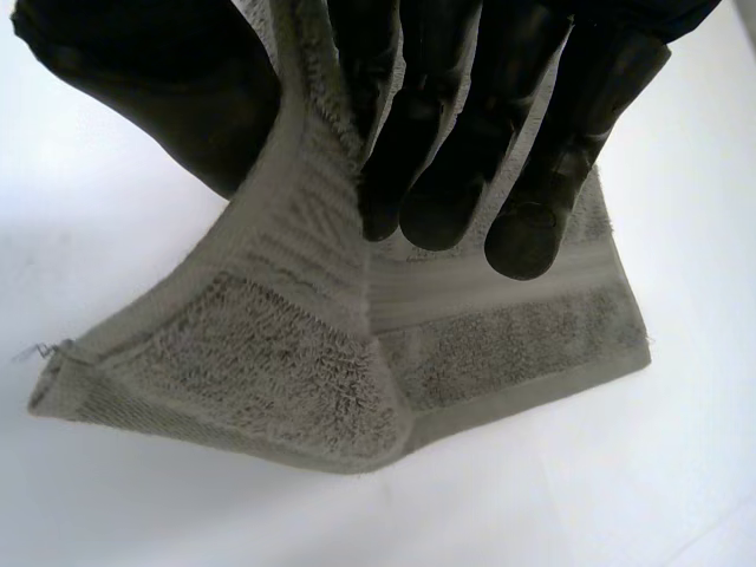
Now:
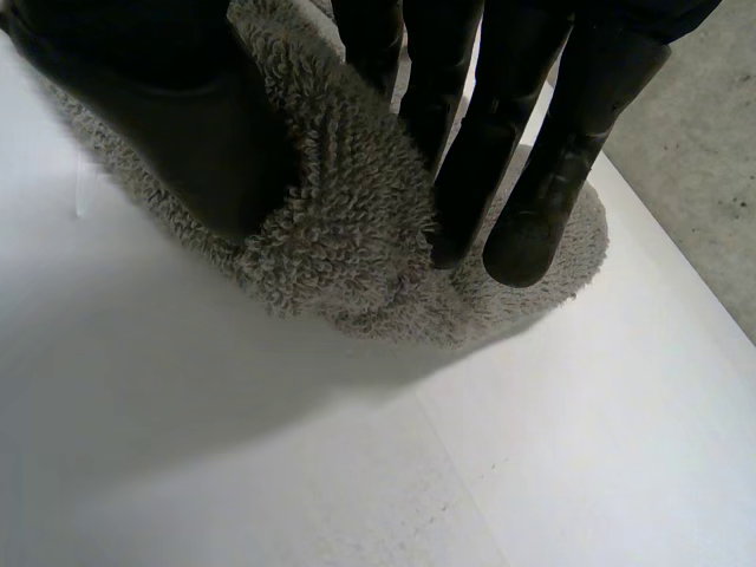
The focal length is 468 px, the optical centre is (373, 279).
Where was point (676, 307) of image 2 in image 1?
[738, 192]
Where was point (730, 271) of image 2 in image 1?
out of view
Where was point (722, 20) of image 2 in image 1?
out of view
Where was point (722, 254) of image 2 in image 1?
out of view
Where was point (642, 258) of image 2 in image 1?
[724, 145]
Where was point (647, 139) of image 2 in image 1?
out of view
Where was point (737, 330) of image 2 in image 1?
out of view
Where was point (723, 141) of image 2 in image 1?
out of view
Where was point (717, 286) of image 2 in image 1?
out of view
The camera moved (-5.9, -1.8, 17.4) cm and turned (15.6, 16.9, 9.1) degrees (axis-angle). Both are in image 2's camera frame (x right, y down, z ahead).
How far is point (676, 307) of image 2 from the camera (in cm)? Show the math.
Same point in image 1: (738, 192)
Lens distortion: small
Corrected for the turn = (738, 192) rotated by (-15.6, -16.9, -9.1) degrees = (542, 287)
Shift in x = 542 - 676 = -134 px
Pixels from centre = 542 - 373 = 169 px
Depth = (focal length * move right - pixels from centre * move ahead) / shift = (468 * (-5.9) - 169 * 17.4) / (-134) = (-2761.2 - 2940.6) / (-134) = -5701.8 / (-134) = 42.6 cm
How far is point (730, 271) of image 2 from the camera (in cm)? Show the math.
Same point in image 1: out of view, so can't triangulate
Estimated depth ≈ 52.9 cm
